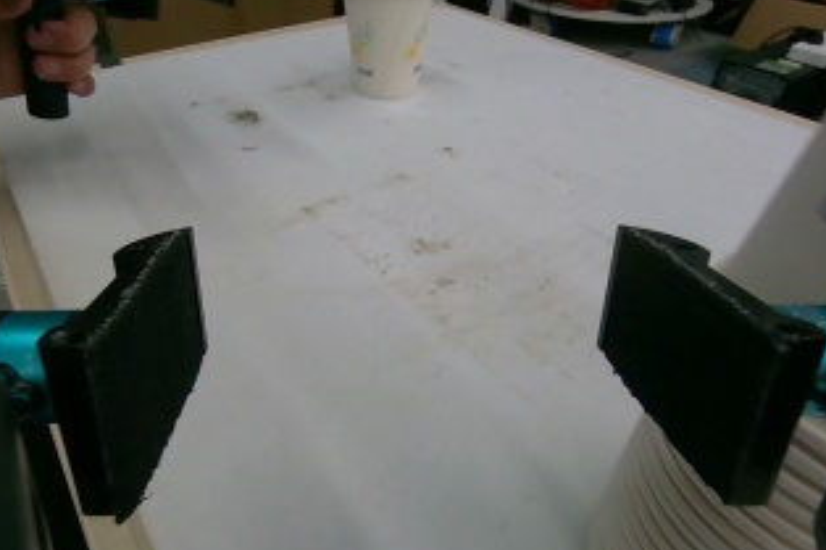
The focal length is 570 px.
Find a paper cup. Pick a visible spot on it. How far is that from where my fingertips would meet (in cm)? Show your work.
Where the fingertips would meet: pixel (402, 337), depth ≈ 11.2 cm
Paper cup: pixel (390, 80), depth ≈ 44.6 cm
Forward = object depth - fingertip depth = 44.6 - 11.2 = 33.4 cm
Right of the fingertips ≈ 1.8 cm
Down from the fingertips ≈ -17.7 cm
Distance = √(forward² + right² + down²) = √(33.4² + 1.8² + (-17.7)²) = 37.8 cm
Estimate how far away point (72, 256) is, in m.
0.299
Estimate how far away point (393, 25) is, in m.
0.416
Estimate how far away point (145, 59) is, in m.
0.530
